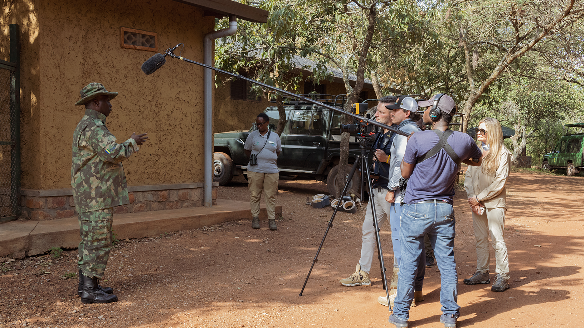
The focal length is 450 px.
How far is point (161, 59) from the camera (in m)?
4.055
